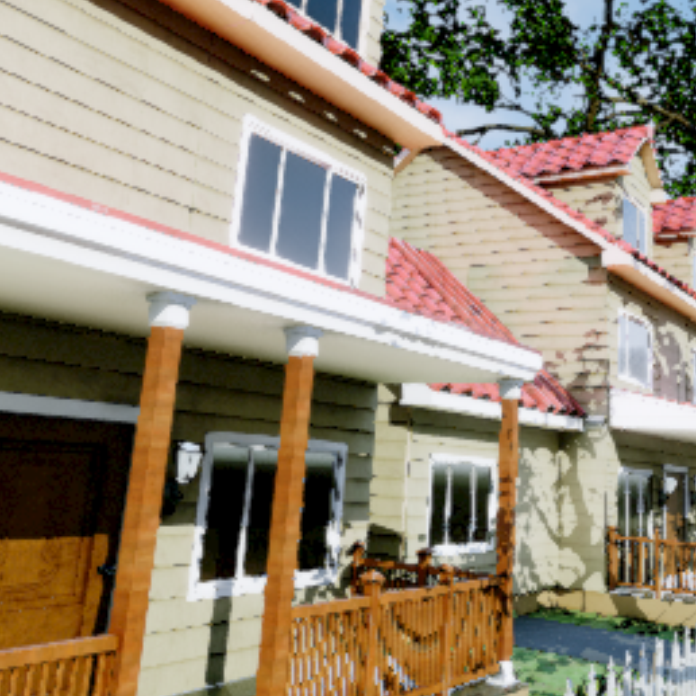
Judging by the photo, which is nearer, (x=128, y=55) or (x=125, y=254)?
(x=125, y=254)

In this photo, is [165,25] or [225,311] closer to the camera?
[225,311]

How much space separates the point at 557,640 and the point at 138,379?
7986 millimetres

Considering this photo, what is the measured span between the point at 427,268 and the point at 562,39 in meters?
14.2

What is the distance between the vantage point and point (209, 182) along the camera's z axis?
7.89 m

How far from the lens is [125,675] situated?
494 cm

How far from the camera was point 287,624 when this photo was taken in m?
5.94

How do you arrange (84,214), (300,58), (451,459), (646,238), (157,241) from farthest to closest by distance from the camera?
(646,238), (451,459), (300,58), (157,241), (84,214)

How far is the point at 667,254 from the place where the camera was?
2054 cm

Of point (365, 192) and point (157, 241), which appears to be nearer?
point (157, 241)

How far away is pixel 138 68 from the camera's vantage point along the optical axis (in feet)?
23.8

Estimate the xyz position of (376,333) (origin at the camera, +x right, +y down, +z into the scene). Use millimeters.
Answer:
(244, -147, 6543)

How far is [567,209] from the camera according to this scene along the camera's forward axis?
16.3 meters

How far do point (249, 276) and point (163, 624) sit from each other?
11.5 feet

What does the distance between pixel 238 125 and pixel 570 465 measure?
33.1 feet

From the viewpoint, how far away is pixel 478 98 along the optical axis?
4168 cm

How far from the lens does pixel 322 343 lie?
22.7ft

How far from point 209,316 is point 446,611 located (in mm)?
3398

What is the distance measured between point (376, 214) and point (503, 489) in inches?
137

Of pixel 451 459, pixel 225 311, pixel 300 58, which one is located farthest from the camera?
pixel 451 459

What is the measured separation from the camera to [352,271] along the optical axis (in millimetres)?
9596

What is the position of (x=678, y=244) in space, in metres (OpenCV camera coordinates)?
(8.21, -2.62, 20.40)

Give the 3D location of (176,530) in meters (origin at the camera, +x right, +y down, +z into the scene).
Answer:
(-1.37, 1.45, 7.61)
